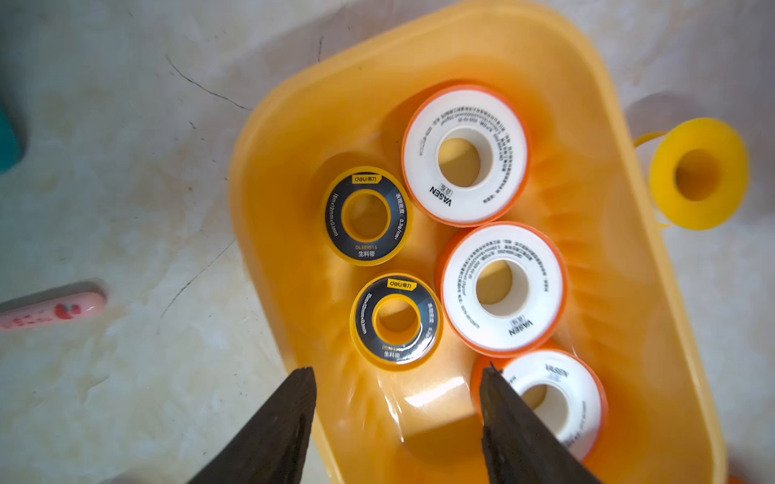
Hand placement for shoving the plain yellow spool @ (698,174) toward the gripper: right or left side of it, from the camera's view? right
Cutting the print down the middle and keeping only the left piece, would you still have most of the plain yellow spool @ (698,174)? no
